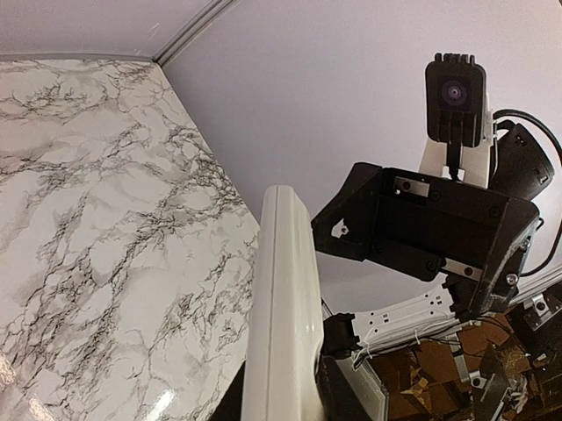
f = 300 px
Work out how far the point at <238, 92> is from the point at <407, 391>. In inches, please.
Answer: 81.5 inches
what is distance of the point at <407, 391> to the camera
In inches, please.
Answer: 66.9 inches
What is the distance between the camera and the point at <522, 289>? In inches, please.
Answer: 24.1 inches
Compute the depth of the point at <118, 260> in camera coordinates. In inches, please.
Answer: 14.2 inches
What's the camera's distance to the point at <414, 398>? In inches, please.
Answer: 67.7 inches
